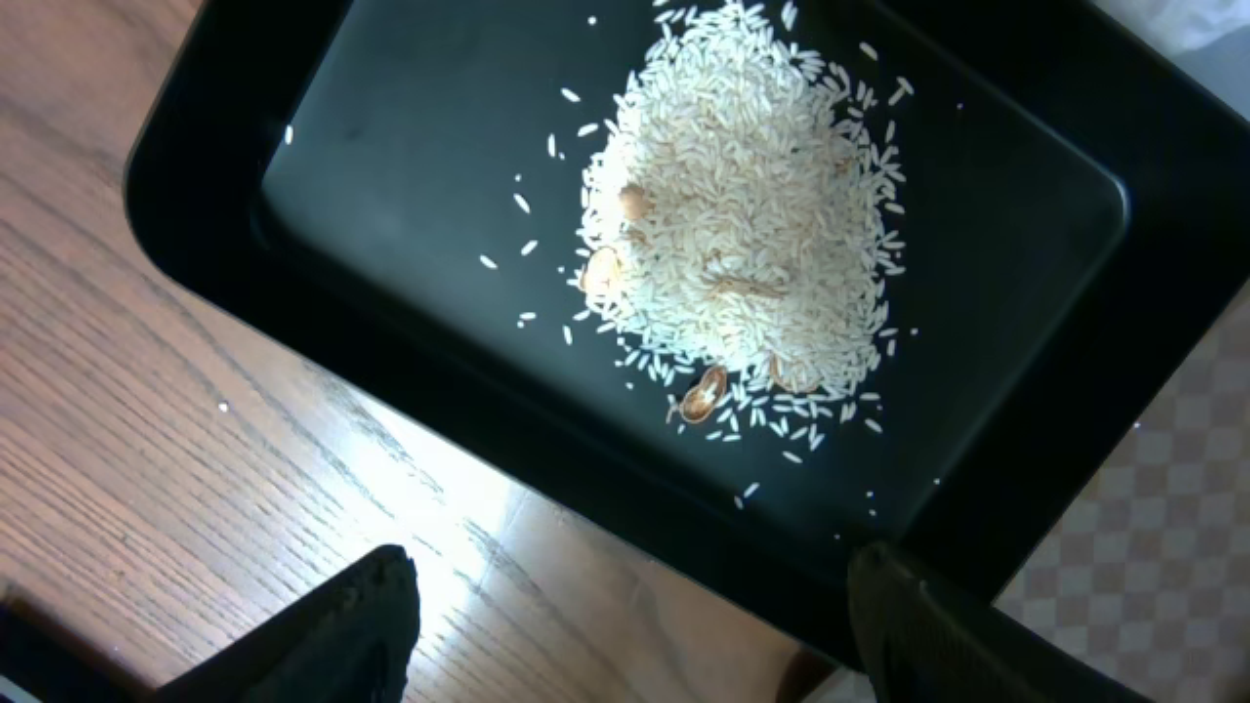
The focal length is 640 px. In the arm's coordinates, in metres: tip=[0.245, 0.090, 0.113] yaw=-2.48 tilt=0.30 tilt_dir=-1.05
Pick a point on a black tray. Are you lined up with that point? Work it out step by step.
Black tray: at (1075, 223)
Where the gripper would land: (612, 395)
Offset right in the picture ≈ 0.152 m
Offset up in the picture ≈ 0.059 m
Picture right, in the arm's axes = (cos(yaw), sin(yaw)) = (cos(-2.48), sin(-2.48)) = (-0.789, -0.614)
Picture up, in the arm's axes = (-sin(yaw), cos(yaw)) = (0.614, -0.789)
Move = offset right * picture right + offset up * picture up = 0.152 * (-0.789, -0.614) + 0.059 * (0.614, -0.789) = (-0.084, -0.140) m
Goal = tip + move = (0.245, 0.090) + (-0.084, -0.140) = (0.161, -0.050) m
Length of the move = sqrt((-0.084)^2 + (-0.140)^2) = 0.163 m
Lined up (within 0.02 m)? 0.163 >= 0.02, so no
